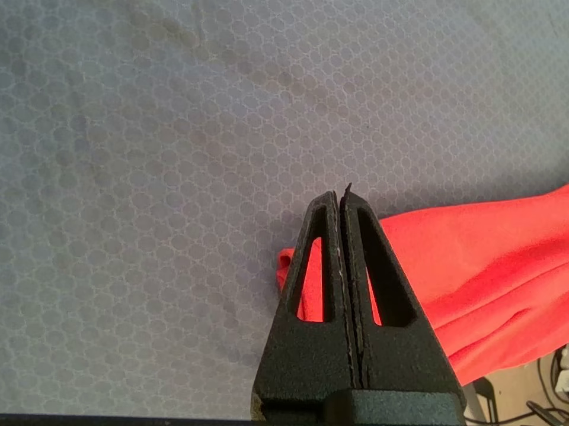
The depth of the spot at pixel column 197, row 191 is 18.0 centimeters.
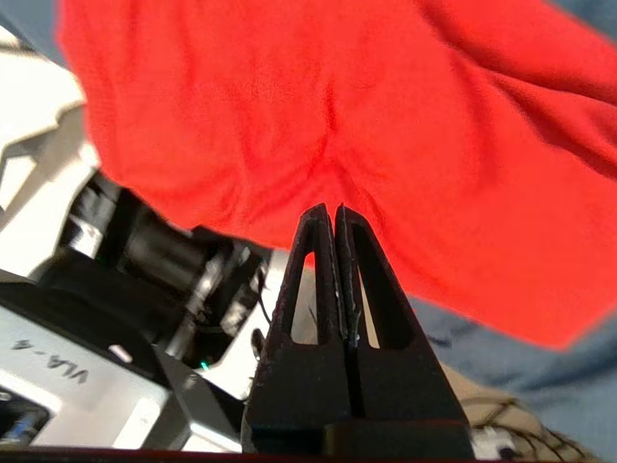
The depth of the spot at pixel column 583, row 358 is 25.5 centimeters.
